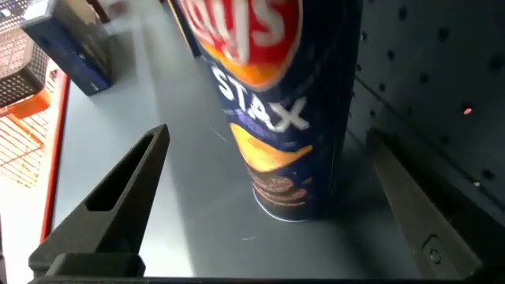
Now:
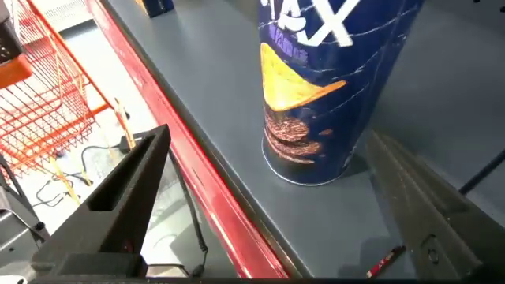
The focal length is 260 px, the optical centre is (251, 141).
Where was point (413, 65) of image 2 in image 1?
hidden
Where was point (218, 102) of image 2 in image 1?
hidden
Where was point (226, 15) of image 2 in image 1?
[151, 98]
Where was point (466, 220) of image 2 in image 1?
on the gripper
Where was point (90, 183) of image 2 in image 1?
hidden
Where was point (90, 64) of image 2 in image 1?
hidden
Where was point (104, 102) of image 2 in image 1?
hidden
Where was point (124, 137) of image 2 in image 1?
hidden
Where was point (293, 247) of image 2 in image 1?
out of view
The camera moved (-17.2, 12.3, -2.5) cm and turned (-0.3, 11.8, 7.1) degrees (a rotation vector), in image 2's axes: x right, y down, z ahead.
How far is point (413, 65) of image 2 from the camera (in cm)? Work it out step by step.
In image 1: hidden, so can't triangulate
Estimated depth ~ 24.6 cm
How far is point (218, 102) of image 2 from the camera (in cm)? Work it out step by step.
In image 1: hidden, so can't triangulate
Estimated depth ~ 24.2 cm
